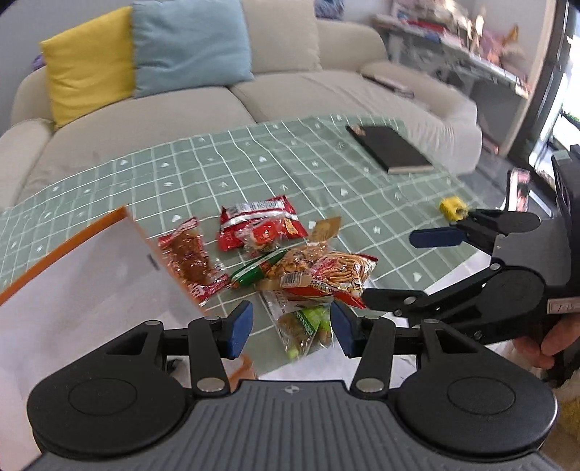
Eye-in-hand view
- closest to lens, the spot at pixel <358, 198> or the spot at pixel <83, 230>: the spot at pixel <83, 230>
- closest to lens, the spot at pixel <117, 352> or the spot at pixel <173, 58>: the spot at pixel <117, 352>
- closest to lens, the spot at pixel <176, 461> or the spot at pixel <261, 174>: the spot at pixel <176, 461>
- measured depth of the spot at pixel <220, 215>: 411 millimeters
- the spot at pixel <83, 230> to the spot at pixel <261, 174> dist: 335 millimeters
